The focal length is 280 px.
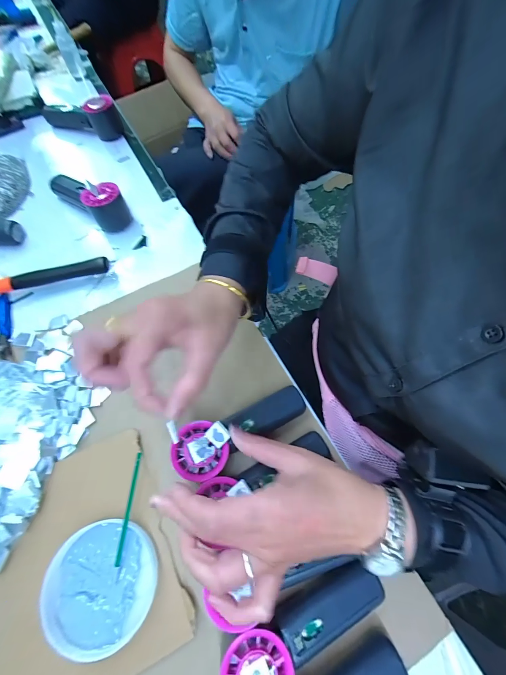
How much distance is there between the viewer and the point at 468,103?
0.15 meters

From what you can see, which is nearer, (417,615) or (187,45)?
(417,615)

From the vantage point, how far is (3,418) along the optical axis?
0.31 m

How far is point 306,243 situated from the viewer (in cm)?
139.2

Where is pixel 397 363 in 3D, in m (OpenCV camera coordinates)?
(0.110, 0.019, 0.215)

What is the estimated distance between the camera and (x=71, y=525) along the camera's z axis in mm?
304

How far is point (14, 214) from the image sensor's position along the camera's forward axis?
48.0 cm

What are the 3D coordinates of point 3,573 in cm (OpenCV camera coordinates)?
(-24.4, 23.1, 28.1)

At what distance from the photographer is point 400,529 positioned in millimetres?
218

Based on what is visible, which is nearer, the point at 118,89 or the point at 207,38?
the point at 207,38

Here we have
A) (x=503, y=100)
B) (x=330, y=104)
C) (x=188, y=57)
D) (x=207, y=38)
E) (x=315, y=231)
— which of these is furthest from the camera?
(x=315, y=231)

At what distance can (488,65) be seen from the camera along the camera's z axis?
14.2cm

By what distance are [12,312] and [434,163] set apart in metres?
0.52

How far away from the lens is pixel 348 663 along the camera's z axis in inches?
9.92

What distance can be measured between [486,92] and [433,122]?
2.6 cm

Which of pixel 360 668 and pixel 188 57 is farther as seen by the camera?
pixel 188 57

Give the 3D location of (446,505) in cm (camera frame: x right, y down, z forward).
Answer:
(16.3, 14.1, 23.9)

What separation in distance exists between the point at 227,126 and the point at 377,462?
761 millimetres

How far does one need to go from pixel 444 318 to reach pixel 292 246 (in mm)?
1263

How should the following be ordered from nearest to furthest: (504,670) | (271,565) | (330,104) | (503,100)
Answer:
1. (503,100)
2. (271,565)
3. (330,104)
4. (504,670)

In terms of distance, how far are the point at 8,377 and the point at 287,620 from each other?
38.3 cm

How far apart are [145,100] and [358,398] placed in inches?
54.97

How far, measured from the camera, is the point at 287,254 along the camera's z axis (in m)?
1.32
